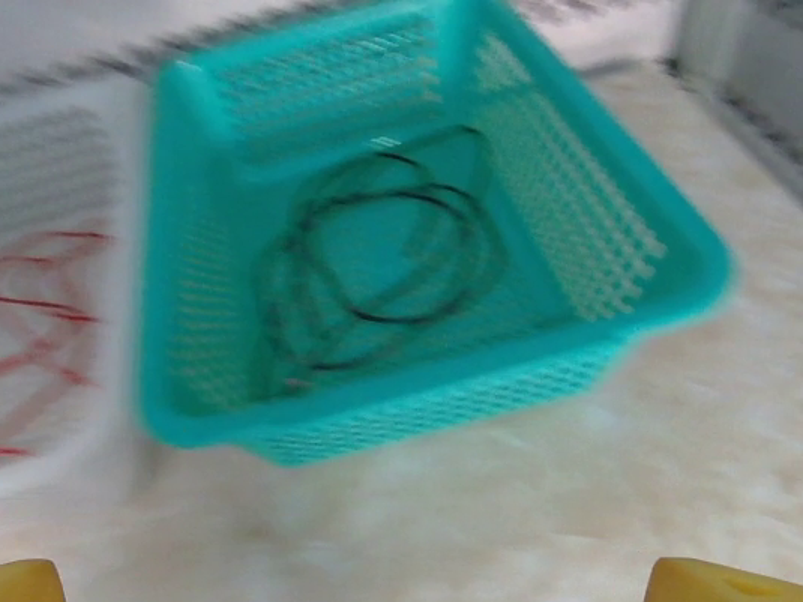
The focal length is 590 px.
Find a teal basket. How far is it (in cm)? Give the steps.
Location: (610, 258)
Opposite edges: (145, 282), (645, 154)
Apparent size = sqrt((645 - 145)**2 + (282 - 154)**2) = 516 px
Actual size ~ 25.6 cm
Depth = focal length * actual size / apparent size = 590 * 25.6 / 516 = 29.3 cm
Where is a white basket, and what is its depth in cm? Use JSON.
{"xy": [6, 209], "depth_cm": 49.3}
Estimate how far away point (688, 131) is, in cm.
46.0
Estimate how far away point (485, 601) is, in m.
0.280
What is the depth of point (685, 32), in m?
0.528
